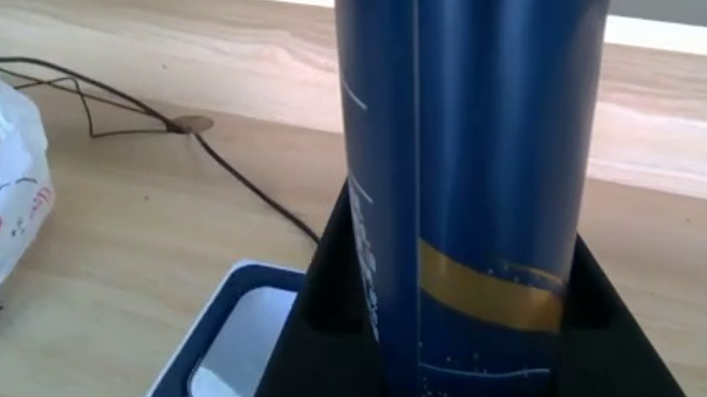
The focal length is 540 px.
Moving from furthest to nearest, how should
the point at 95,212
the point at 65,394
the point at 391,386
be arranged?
the point at 95,212
the point at 65,394
the point at 391,386

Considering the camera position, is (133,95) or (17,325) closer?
(17,325)

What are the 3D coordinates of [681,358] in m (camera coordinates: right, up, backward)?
(0.194, -0.095, -0.303)

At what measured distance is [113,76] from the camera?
0.57m

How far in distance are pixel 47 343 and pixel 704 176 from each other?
18.70 inches

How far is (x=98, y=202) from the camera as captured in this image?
434 millimetres

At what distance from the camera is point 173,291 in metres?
0.35

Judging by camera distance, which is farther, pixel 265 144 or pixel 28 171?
pixel 265 144

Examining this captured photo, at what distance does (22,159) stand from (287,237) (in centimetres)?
17.6

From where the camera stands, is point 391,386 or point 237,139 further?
point 237,139

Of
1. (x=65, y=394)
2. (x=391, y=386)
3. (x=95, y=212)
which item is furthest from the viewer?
(x=95, y=212)

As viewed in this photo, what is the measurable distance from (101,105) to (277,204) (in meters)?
0.26

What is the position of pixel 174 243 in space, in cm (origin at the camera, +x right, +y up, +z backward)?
(-12.4, -3.2, -39.4)

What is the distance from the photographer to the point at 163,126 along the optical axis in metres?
0.54

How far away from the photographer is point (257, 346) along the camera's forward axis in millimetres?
246

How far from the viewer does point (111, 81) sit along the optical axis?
57.4cm

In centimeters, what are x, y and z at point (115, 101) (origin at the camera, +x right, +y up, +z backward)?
(-24.2, 10.0, -57.6)

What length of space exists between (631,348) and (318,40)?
44.7cm

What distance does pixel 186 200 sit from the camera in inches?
17.15

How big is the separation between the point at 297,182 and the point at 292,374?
1.301 ft

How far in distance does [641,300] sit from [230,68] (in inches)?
16.06

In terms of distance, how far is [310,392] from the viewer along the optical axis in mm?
70

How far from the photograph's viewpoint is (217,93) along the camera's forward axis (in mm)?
552
